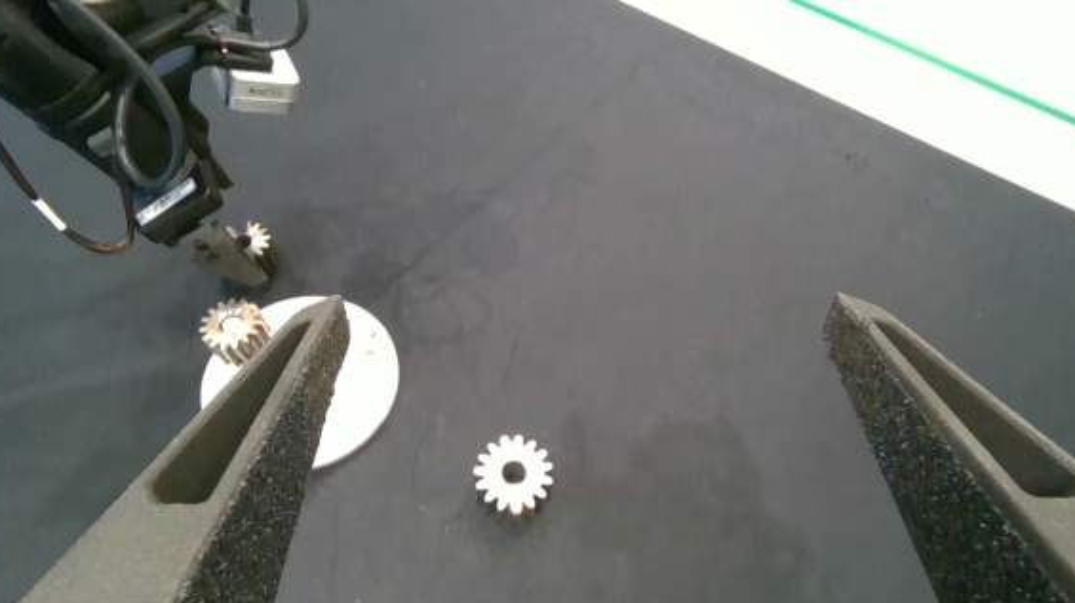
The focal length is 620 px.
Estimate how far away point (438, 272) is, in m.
0.499
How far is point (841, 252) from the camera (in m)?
0.526
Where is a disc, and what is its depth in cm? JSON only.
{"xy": [366, 381], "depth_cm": 44.4}
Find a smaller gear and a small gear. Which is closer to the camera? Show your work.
Smaller gear: pixel (252, 238), depth ≈ 48.1 cm
Small gear: pixel (514, 466), depth ≈ 41.5 cm
Comparison: 41.5 < 48.1
Answer: small gear
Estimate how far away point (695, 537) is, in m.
0.406
